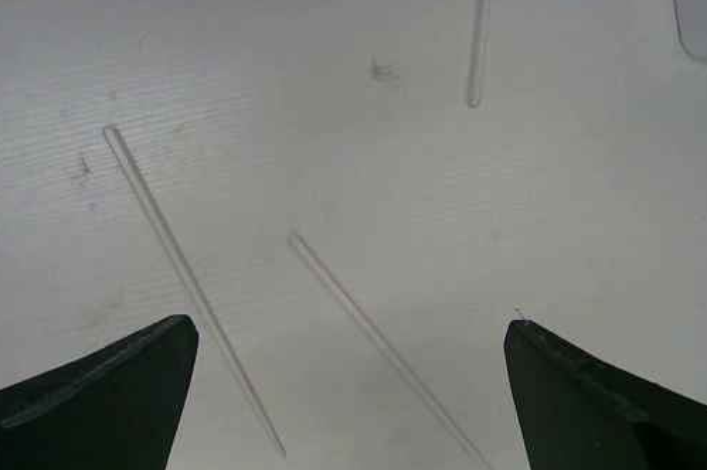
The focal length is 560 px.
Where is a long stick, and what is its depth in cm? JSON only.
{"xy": [116, 143], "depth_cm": 32.3}
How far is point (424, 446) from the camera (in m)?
0.381
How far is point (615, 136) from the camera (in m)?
0.402
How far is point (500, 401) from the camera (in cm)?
39.3
